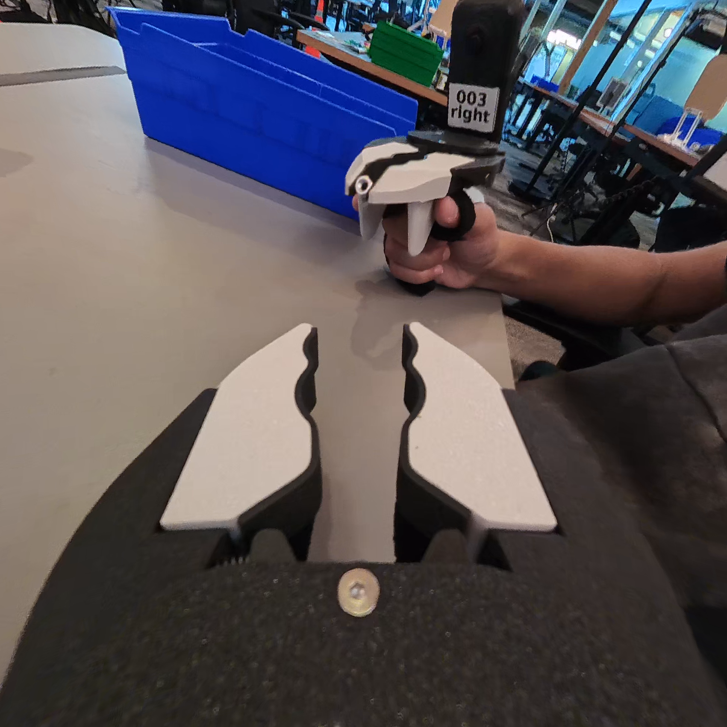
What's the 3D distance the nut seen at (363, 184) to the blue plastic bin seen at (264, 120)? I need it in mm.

217 mm

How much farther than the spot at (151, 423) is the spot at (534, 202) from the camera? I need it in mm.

3188 mm

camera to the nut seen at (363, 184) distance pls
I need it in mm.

196 mm

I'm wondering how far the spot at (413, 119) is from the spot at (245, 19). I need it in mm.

1809 mm

